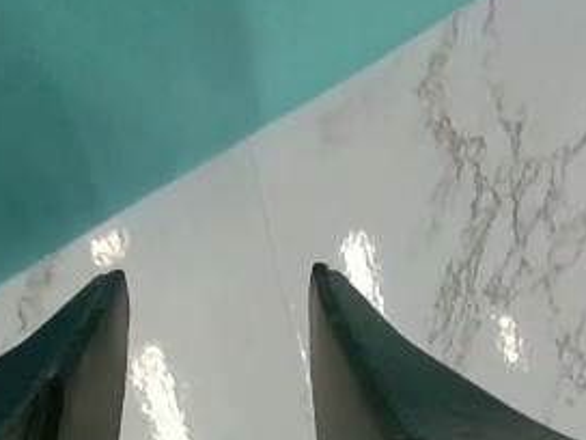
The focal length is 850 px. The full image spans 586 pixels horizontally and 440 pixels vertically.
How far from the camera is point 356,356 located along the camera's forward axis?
0.103 metres

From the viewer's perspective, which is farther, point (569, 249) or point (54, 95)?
point (569, 249)

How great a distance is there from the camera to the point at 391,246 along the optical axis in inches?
10.00

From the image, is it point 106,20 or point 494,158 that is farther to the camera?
point 494,158

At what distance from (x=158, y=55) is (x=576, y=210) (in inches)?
6.98

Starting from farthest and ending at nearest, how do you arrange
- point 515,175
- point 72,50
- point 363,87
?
1. point 515,175
2. point 363,87
3. point 72,50

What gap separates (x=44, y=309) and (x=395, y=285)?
11.2 cm

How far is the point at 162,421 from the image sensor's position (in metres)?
0.229

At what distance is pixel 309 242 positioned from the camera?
234 mm

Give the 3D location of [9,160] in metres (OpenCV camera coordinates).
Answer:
(-0.059, -0.012, 0.171)

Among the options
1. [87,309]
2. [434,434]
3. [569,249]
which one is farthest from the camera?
[569,249]

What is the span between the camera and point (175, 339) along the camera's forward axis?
221 mm

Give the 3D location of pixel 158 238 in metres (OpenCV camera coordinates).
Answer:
(-0.033, 0.004, 0.205)

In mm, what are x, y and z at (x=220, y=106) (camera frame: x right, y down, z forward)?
(-17, -27, 197)

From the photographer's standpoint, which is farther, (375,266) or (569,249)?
(569,249)

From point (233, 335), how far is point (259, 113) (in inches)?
2.51

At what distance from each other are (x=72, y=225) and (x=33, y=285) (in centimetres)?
1.7

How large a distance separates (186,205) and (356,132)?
0.172 feet

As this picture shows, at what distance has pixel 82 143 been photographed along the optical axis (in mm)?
180

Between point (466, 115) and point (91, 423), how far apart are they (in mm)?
172

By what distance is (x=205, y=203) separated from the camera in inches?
8.24

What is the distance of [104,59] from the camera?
0.173 meters

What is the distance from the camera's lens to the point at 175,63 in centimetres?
18.4
